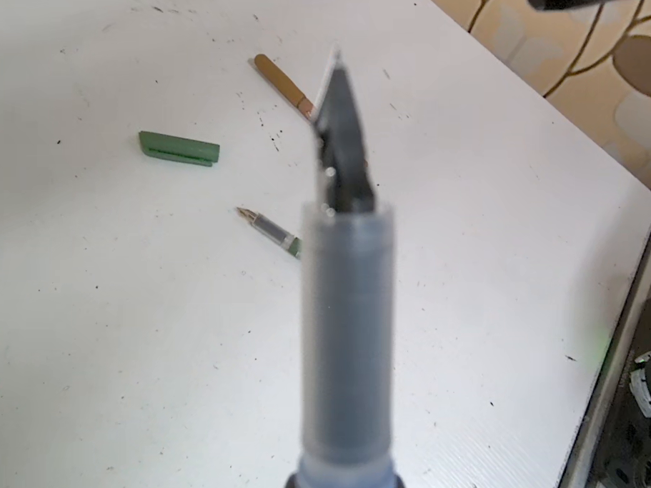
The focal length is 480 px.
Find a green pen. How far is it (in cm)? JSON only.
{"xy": [271, 232], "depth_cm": 35.4}
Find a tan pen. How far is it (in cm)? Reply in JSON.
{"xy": [283, 84], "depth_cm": 43.0}
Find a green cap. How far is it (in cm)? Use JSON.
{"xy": [179, 148], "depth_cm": 35.5}
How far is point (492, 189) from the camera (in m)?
0.469
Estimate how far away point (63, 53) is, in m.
0.374
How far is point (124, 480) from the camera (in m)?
0.251
